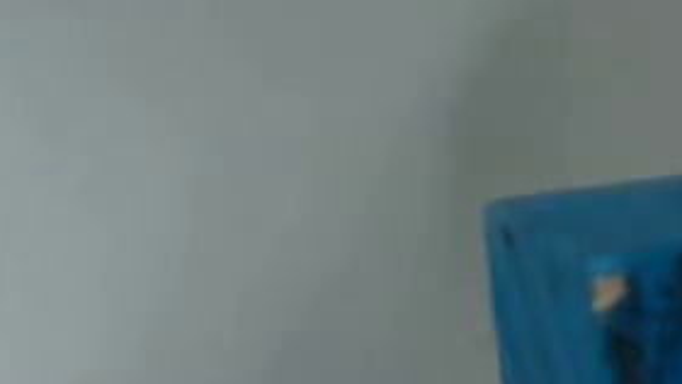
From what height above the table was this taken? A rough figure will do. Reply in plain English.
The camera is at 199 mm.

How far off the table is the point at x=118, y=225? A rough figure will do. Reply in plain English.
Its height is 0 mm.

